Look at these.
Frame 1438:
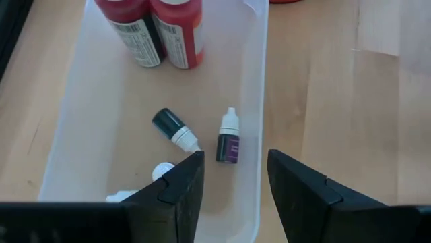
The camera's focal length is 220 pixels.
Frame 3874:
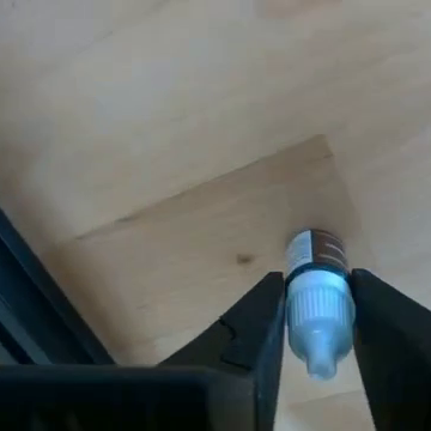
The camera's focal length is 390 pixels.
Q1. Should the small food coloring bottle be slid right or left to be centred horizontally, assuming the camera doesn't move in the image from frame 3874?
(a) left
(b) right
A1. a

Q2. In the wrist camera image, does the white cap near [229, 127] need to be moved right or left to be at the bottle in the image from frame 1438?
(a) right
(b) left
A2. b

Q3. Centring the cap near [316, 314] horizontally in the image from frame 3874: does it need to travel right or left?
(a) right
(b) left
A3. b

